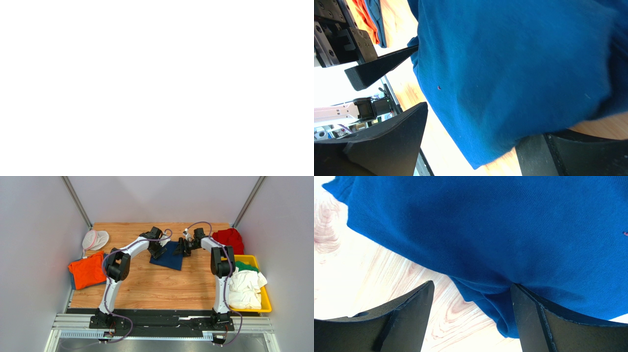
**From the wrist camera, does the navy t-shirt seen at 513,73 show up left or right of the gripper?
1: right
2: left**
1: right

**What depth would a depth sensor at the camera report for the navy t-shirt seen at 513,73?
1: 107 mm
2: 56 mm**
1: 107 mm

